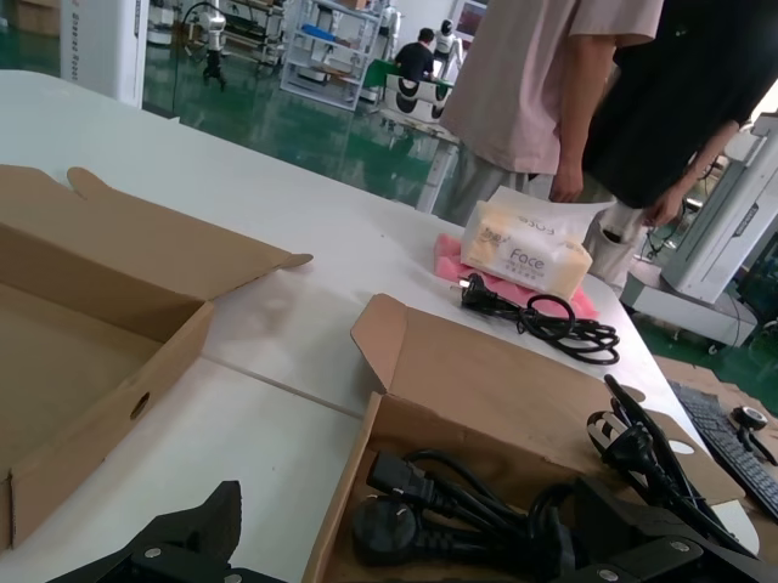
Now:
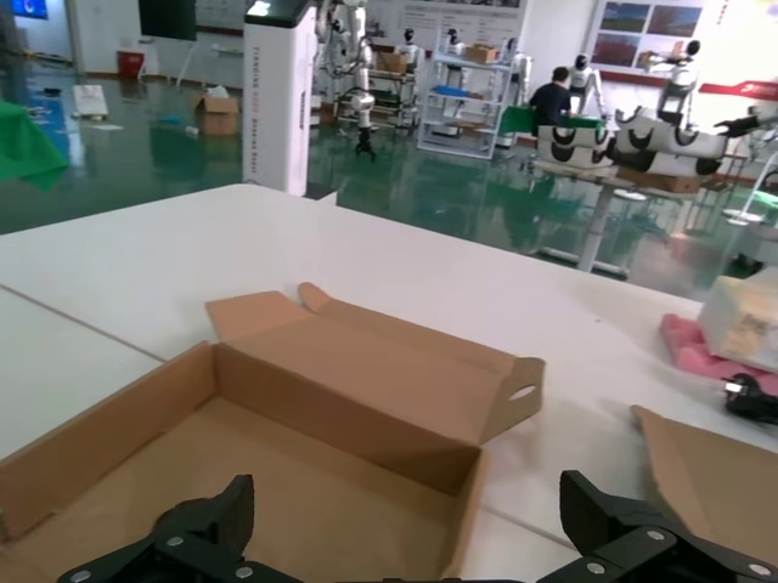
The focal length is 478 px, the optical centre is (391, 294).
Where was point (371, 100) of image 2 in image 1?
[222, 20]
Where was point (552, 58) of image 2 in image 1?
[421, 19]
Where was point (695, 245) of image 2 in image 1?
hidden
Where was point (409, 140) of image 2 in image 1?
[273, 79]
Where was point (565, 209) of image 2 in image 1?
[420, 169]
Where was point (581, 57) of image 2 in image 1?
[447, 22]
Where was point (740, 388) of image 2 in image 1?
[469, 284]
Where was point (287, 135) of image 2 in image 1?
[118, 41]
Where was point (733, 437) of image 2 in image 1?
[458, 323]
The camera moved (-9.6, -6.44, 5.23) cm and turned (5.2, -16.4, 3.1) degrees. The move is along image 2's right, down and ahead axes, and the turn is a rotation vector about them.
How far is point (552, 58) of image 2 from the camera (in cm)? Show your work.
In image 1: (421, 19)
Lens distortion: small
Without the rotation = (421, 19) rotated by (-5.2, 16.4, -3.1) degrees = (545, 56)
Shift in x = 545 - 552 = -7 px, too small to triangulate
Depth ≈ 634.0 cm
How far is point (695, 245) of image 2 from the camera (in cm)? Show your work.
In image 1: hidden, so can't triangulate
Depth ≈ 430.4 cm
